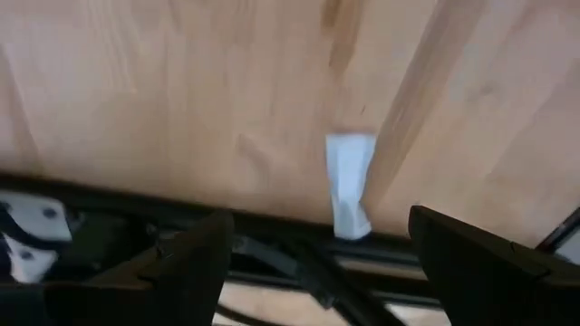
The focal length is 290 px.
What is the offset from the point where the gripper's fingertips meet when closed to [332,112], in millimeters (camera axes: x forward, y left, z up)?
(78, -15, 53)

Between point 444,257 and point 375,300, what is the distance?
0.131 m

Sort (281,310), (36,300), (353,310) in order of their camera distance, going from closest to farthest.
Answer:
(36,300) < (353,310) < (281,310)

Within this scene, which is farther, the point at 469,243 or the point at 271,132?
the point at 271,132

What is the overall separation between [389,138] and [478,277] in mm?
136

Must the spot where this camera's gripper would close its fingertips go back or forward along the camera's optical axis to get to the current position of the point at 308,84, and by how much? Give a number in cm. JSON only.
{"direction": "forward", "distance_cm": 6.7}

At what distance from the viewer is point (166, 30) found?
0.159m

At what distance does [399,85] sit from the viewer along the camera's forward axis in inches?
6.93

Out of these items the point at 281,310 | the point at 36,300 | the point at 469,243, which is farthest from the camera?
the point at 281,310

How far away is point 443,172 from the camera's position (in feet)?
0.702

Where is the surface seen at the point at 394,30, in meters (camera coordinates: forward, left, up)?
(0.158, -0.055, 0.074)

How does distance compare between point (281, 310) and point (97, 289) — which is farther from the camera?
point (281, 310)

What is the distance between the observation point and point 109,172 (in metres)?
0.218

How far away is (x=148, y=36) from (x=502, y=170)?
9.85 inches

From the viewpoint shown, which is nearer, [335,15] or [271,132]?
[335,15]

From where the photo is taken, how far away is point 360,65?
17.0cm

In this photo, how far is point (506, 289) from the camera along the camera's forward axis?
0.063 metres

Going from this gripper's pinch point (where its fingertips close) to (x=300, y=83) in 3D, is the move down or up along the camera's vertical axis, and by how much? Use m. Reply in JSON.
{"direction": "up", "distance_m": 0.069}

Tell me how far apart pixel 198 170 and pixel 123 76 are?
0.077m

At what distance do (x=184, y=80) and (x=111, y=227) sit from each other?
0.356 ft

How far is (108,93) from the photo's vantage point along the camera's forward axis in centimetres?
18.1

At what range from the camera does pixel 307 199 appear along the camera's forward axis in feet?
0.758

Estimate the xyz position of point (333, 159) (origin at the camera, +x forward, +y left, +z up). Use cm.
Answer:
(20.6, -2.9, 0.4)

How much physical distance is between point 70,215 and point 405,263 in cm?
27.0

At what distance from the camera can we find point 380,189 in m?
0.224

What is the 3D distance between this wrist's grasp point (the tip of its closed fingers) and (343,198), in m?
0.116

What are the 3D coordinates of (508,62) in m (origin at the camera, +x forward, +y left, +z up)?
(0.167, -0.124, 0.059)
